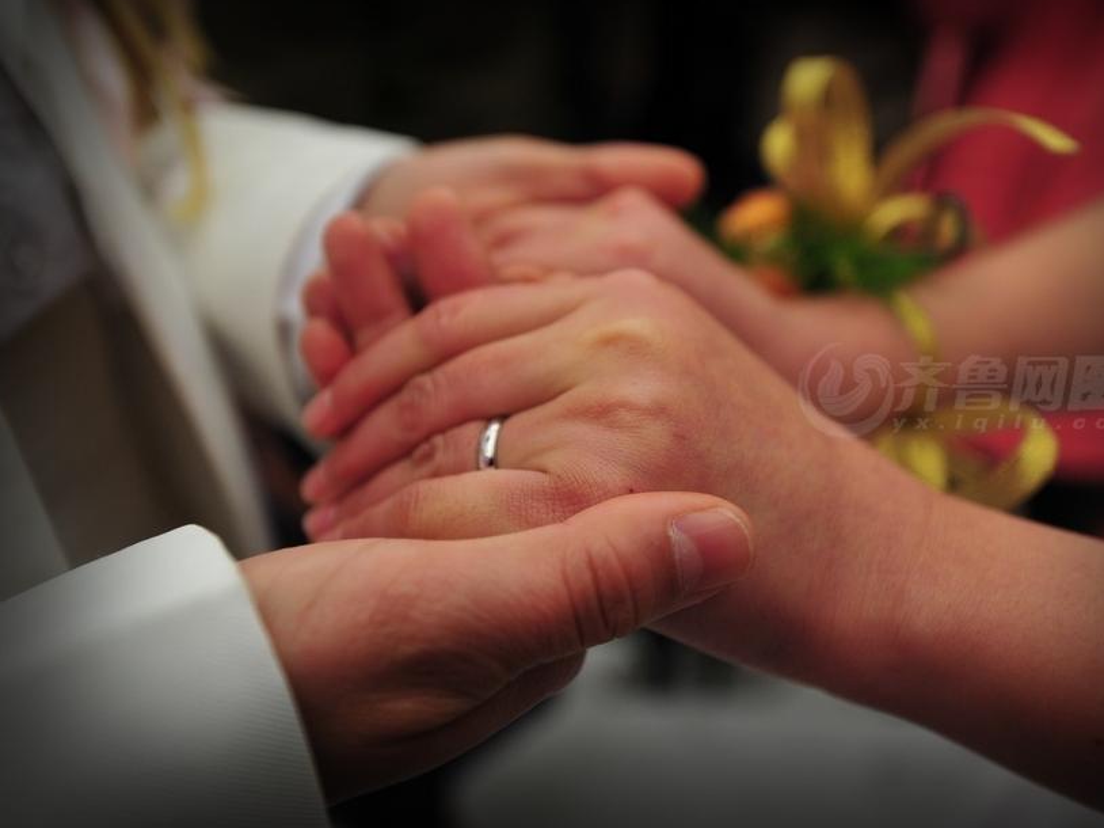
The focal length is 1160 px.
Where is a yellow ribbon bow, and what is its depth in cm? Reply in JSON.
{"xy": [879, 208], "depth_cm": 38.7}
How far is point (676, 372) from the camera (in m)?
0.30
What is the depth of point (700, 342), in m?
0.31
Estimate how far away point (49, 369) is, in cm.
30.7
